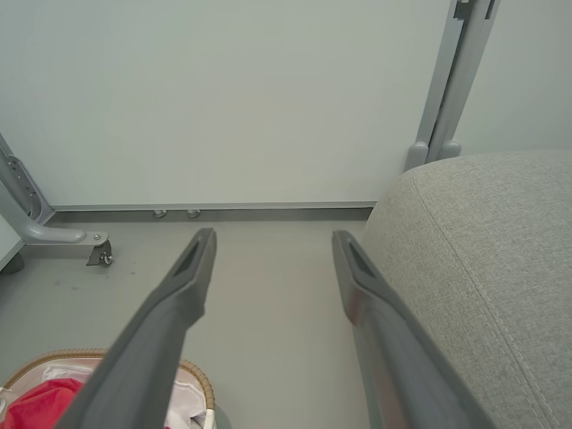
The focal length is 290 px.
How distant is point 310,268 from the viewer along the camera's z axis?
0.675m

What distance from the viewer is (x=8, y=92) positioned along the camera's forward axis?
0.551m

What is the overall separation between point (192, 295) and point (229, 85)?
55.5cm

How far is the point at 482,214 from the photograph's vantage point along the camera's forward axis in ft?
0.957

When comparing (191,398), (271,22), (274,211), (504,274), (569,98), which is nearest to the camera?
(504,274)

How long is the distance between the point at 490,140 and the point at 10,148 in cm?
108.3

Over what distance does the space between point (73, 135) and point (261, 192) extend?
0.450 meters

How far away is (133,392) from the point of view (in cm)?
5.4

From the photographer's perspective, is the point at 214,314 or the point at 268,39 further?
the point at 214,314

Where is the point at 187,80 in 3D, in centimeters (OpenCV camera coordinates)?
(-19.0, -26.0, 55.0)

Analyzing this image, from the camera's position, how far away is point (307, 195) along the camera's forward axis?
725 mm

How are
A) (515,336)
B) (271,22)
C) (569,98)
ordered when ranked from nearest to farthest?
1. (515,336)
2. (271,22)
3. (569,98)

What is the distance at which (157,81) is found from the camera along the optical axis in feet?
1.806

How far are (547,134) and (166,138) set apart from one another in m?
0.799

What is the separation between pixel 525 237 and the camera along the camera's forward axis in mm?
259

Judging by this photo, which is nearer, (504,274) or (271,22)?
(504,274)

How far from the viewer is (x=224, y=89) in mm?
563

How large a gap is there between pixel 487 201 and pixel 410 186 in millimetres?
88

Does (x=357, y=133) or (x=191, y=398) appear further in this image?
(x=357, y=133)

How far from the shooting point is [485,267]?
254mm

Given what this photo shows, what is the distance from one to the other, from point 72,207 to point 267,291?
1.918 ft

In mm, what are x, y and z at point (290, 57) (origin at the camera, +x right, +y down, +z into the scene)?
(8, -284, 529)

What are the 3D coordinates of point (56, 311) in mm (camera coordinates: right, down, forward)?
(-497, 212, 588)
